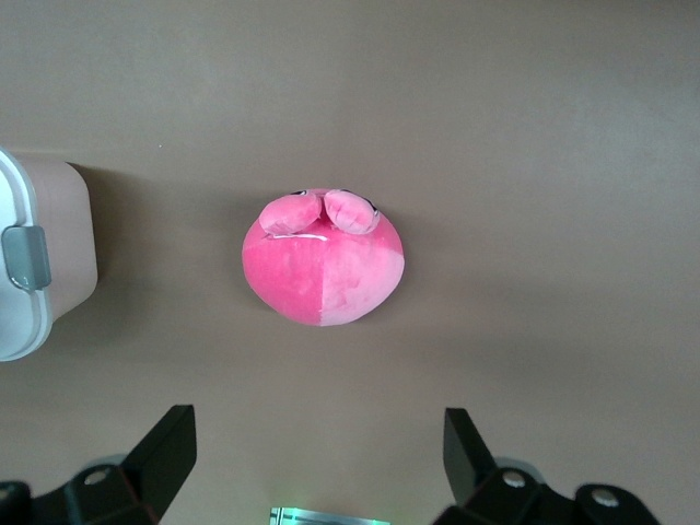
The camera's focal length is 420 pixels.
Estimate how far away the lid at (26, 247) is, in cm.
44.6
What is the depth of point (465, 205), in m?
0.550
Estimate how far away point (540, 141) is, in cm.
52.8
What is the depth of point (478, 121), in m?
0.524
